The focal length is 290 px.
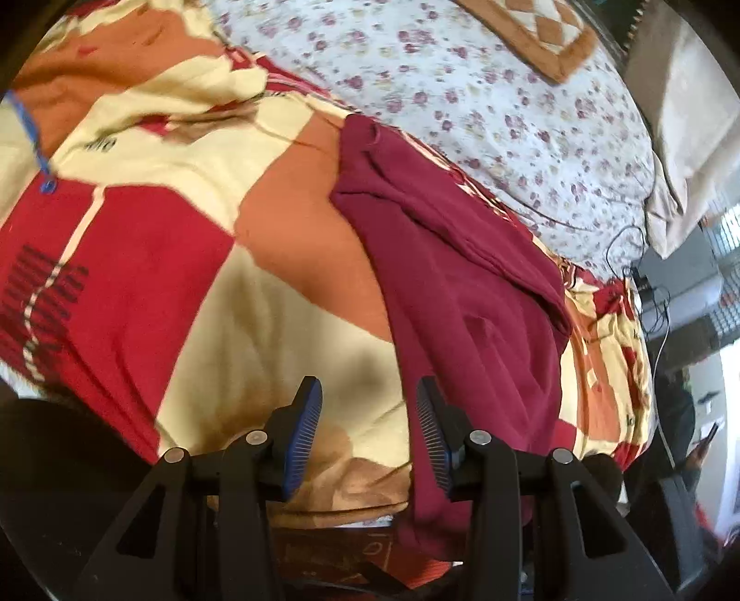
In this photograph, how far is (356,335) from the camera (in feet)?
0.64

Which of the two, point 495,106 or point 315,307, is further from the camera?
point 495,106

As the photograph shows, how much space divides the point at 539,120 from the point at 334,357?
0.63 metres

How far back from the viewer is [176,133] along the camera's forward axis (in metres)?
0.18

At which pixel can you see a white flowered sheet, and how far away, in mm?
(485, 106), 397 mm

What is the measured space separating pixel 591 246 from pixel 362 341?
0.76 m

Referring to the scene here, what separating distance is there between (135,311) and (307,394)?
0.375 feet

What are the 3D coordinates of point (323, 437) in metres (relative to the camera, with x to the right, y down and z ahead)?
(-0.031, 0.083, 0.170)

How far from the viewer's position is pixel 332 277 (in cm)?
20.0

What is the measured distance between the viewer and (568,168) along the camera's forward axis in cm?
48.8

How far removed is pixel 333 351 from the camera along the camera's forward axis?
18.2cm

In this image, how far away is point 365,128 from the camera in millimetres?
261

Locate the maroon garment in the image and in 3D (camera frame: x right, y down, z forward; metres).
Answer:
(467, 295), at (0.090, -0.013, 0.253)

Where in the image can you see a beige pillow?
[684,133]

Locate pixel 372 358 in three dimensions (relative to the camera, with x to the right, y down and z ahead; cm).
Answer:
(0.1, 3.3, 19.6)

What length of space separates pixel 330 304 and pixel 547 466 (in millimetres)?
160

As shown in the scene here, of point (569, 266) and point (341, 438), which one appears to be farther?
point (569, 266)

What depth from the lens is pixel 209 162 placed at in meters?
0.17

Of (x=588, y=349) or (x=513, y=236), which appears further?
(x=588, y=349)

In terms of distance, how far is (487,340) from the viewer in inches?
8.92

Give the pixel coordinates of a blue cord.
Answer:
(32, 133)
